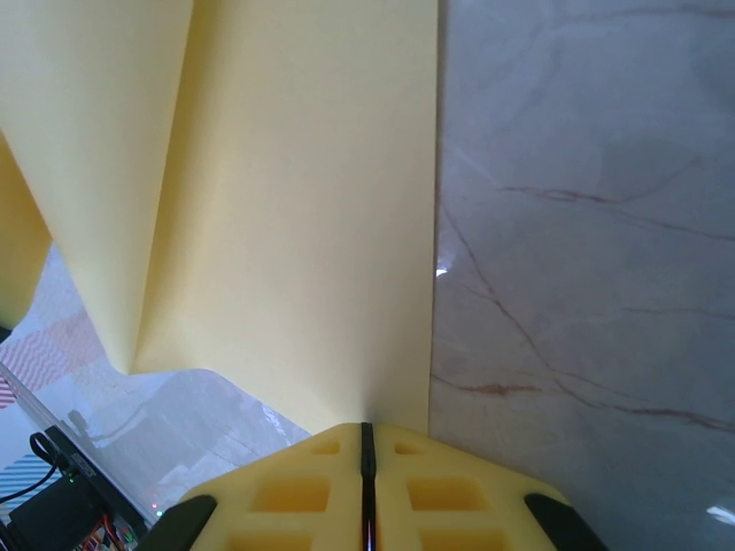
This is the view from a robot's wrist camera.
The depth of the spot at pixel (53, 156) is 0.077 m.
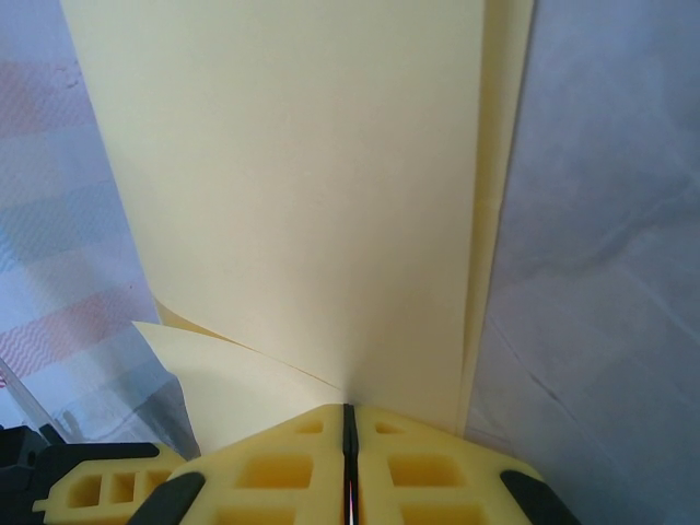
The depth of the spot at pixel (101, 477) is 0.153 m.
